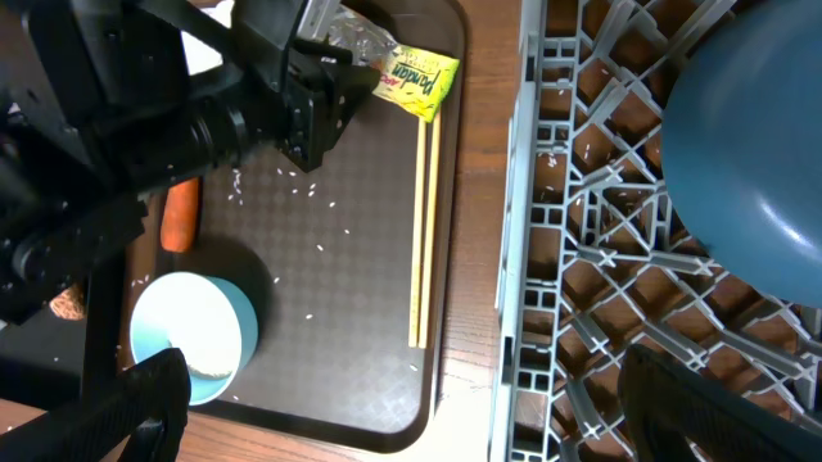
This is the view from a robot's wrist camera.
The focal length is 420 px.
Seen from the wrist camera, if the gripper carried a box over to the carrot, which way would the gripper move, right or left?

Left

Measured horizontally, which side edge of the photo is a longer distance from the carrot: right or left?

Right

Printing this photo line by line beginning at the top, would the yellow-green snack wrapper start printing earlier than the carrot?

Yes

